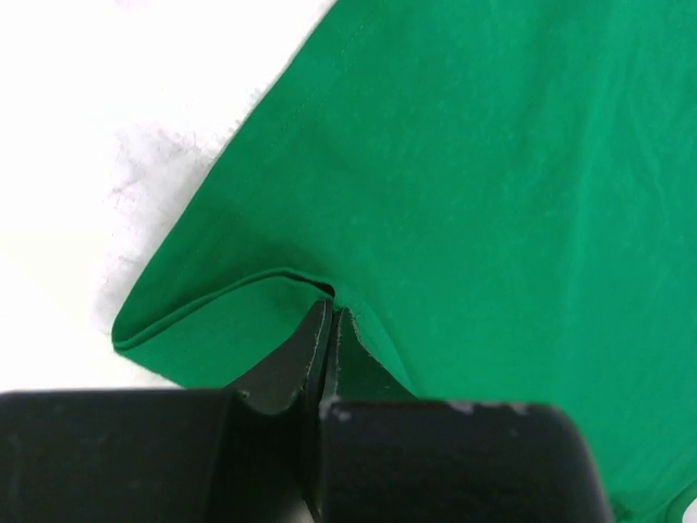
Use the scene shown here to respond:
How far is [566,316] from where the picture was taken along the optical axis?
0.900ft

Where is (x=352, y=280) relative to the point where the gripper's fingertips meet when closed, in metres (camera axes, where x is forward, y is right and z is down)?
(0.065, 0.008, -0.010)

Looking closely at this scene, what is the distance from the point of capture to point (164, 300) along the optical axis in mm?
185

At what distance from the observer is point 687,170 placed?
0.865 ft

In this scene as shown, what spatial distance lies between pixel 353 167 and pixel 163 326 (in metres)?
0.11

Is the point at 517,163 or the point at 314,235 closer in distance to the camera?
the point at 314,235

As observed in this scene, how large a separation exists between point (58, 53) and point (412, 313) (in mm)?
189

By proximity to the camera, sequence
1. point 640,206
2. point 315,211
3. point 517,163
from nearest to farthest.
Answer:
1. point 315,211
2. point 517,163
3. point 640,206

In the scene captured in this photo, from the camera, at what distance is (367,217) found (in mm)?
205

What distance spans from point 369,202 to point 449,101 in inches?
2.31

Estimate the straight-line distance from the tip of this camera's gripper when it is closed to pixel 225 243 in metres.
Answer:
0.07

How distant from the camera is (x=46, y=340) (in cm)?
17.5

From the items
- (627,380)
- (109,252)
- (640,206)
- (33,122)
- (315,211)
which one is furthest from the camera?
(627,380)

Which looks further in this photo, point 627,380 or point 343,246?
point 627,380

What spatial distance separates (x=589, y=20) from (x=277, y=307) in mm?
203

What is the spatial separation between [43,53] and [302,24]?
0.09 metres

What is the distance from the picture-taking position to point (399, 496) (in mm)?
29

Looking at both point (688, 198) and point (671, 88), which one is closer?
point (671, 88)

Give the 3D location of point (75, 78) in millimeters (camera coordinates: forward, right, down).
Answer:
(146, -94, -65)

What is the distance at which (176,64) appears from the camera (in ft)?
0.51

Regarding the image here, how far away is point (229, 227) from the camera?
184 millimetres

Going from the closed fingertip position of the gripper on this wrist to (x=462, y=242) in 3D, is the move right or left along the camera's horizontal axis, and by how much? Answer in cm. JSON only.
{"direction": "right", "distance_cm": 6.7}

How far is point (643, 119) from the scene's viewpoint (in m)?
0.24

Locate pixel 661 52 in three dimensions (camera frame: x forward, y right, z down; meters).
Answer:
(0.227, 0.169, -0.114)

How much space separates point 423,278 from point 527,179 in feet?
0.25

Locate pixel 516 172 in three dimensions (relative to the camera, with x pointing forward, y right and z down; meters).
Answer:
(0.222, 0.089, -0.049)

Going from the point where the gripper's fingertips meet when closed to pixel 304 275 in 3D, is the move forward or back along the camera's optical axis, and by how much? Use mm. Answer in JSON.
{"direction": "forward", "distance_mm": 52}
